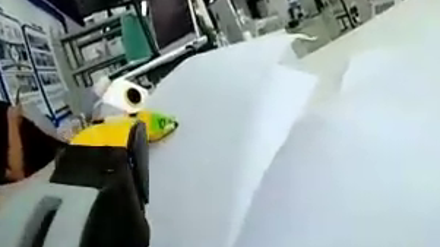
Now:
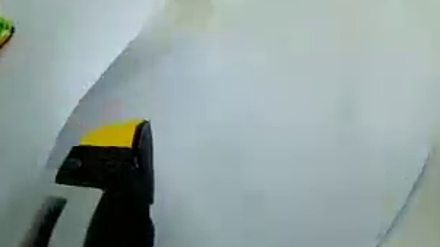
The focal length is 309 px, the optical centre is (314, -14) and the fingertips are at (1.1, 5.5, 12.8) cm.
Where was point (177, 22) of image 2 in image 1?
[319, 107]
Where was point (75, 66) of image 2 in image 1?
[245, 153]
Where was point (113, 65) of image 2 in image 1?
[280, 150]
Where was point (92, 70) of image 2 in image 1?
[263, 156]
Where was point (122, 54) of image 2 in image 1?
[286, 140]
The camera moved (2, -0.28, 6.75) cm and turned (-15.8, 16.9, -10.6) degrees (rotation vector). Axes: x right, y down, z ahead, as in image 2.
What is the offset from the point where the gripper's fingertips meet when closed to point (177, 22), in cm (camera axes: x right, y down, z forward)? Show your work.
In image 1: (319, 107)
Lens distortion: too large to triangulate
Depth ≈ 31.5 cm
Right of the camera ≈ -15.1 cm
Down from the camera ≈ 4.0 cm
Offset = (right, down, depth) − fingertips = (-15.1, 4.0, 31.5) − (1.1, 5.5, 12.8) = (-16.2, -1.5, 18.7) cm
Is that point where the fingertips would close? no
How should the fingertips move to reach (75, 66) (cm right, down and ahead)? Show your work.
In image 1: (245, 153)
Lens distortion: too large to triangulate
Depth ≈ 14.2 cm
Right of the camera ≈ -14.6 cm
Down from the camera ≈ 4.9 cm
Offset = (right, down, depth) − fingertips = (-14.6, 4.9, 14.2) − (1.1, 5.5, 12.8) = (-15.7, -0.6, 1.4) cm
Is that point where the fingertips would close? no
